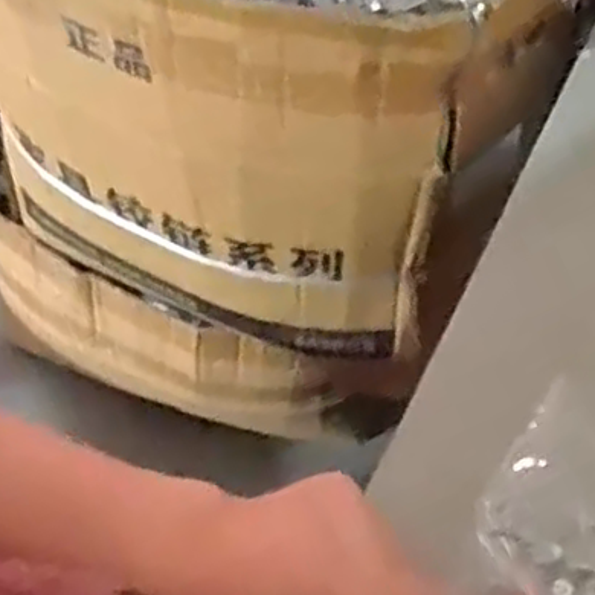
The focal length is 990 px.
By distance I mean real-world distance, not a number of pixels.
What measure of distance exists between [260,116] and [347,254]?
0.170 metres

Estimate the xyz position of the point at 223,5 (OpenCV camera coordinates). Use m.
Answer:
(-0.047, -0.185, 0.625)

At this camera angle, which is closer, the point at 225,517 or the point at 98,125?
the point at 225,517

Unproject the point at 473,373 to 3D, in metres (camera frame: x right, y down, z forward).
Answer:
(0.104, 0.045, 0.584)

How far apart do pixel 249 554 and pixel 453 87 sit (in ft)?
1.281

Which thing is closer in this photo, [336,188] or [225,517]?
[225,517]

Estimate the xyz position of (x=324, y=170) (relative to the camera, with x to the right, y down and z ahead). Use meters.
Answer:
(0.021, -0.099, 0.768)

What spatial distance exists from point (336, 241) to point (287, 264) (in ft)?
0.179

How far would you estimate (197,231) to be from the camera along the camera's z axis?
85.5cm

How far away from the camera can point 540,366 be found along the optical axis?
58.2cm

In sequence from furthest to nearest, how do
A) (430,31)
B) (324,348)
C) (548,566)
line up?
(324,348), (430,31), (548,566)

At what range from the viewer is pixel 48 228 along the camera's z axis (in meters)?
1.046

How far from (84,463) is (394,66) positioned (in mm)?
344

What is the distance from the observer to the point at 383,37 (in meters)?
0.629

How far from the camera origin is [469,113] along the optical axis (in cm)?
73.8

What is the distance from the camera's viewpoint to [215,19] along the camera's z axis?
63.7cm

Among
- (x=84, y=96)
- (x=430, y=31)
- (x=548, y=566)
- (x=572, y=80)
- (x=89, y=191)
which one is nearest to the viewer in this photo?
(x=548, y=566)

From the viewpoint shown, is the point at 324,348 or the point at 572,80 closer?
the point at 572,80

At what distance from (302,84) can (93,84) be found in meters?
0.168

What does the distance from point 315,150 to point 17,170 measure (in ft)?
1.229

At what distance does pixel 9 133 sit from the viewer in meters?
0.931

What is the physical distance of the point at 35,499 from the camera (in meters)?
0.454

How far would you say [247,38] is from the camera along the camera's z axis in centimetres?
64.9
